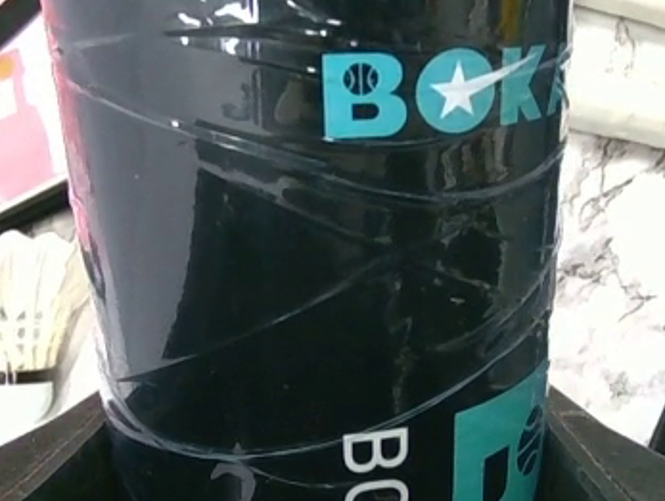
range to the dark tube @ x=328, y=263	79 millimeters.
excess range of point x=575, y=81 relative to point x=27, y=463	226 millimeters.
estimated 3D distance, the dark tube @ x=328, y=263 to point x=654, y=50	314 millimeters.
